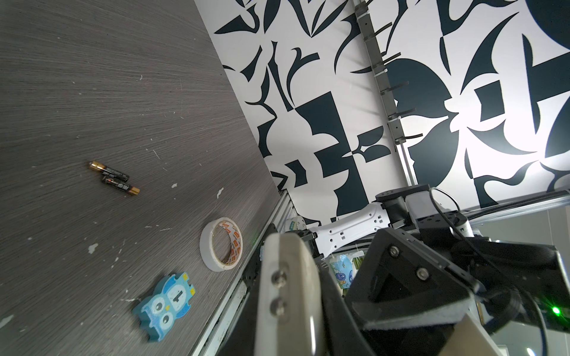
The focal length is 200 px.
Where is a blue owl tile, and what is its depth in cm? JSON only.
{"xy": [161, 308], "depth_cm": 25.6}
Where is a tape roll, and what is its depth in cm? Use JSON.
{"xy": [218, 266], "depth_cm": 35.2}
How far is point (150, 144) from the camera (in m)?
0.332
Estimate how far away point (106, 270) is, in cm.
23.2
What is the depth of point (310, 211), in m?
0.805
